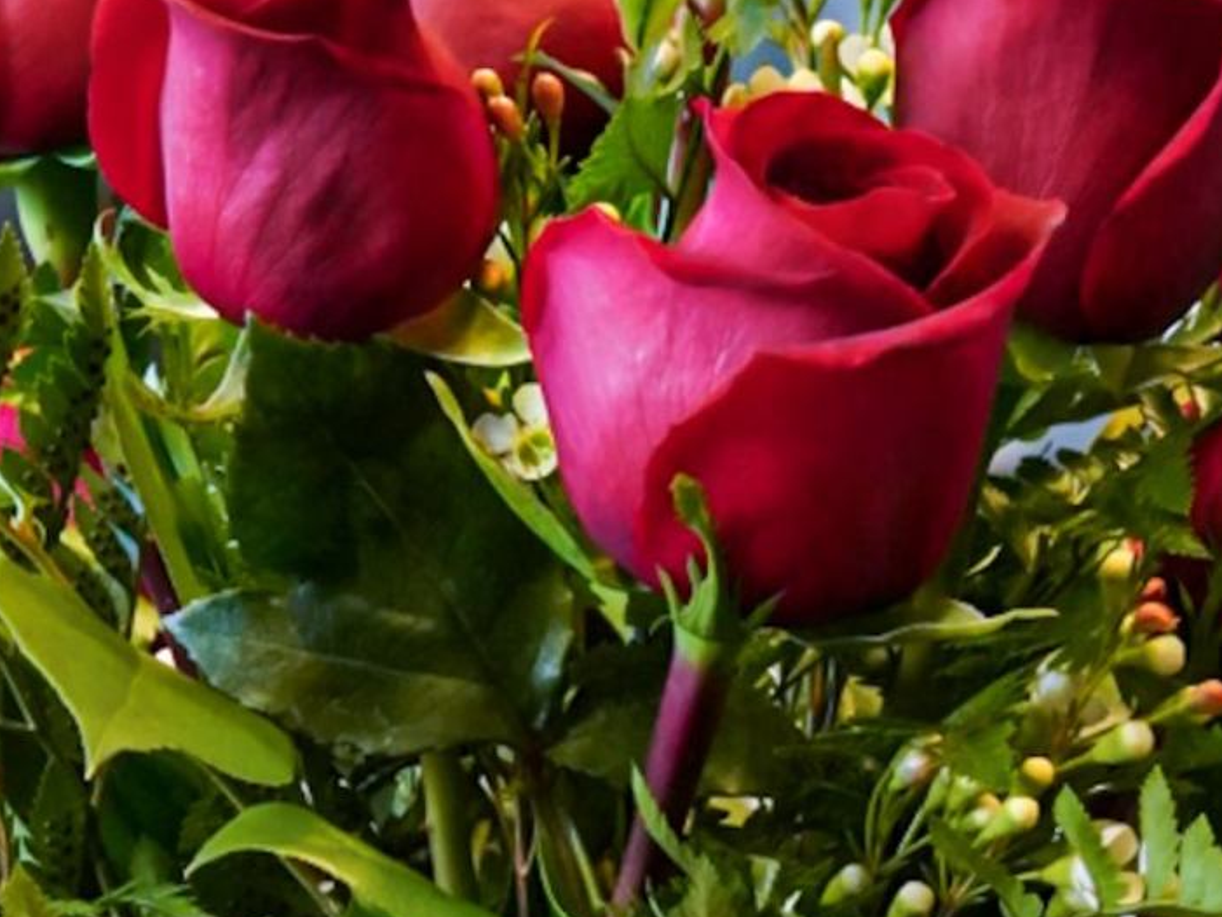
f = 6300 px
Where along the depth axis is the red rose at (x=788, y=358), counting from the camera? Give it in m. Just the number.
=> 0.873
Please tell me the depth of point (x=706, y=4) as seen from the camera. Give it in m. Just the number.
=> 0.942
For this image, determine the depth of point (x=356, y=417). Give it in m. Just the number.
=> 0.924
How far is point (x=356, y=417) from the red rose at (x=788, y=358)? Give it in m. Just the number.
=> 0.081
Depth to point (x=419, y=475), please. Give it in m. Just the number.
=> 0.927
Compute the depth of point (x=234, y=33) in camera coordinates. Give it in m. Just the number.
=> 0.890
